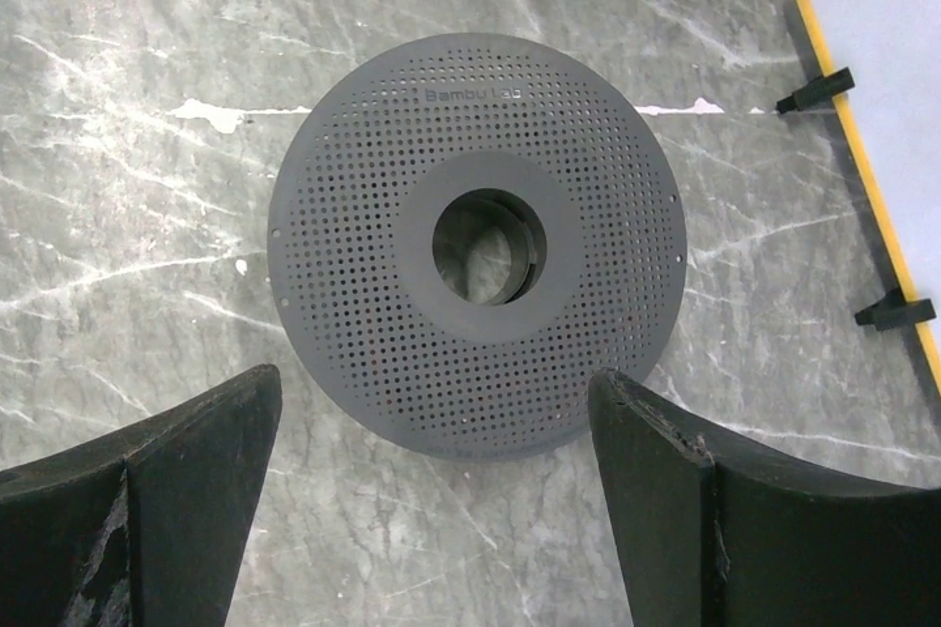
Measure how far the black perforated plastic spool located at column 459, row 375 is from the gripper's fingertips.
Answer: Approximately 11.1 cm.
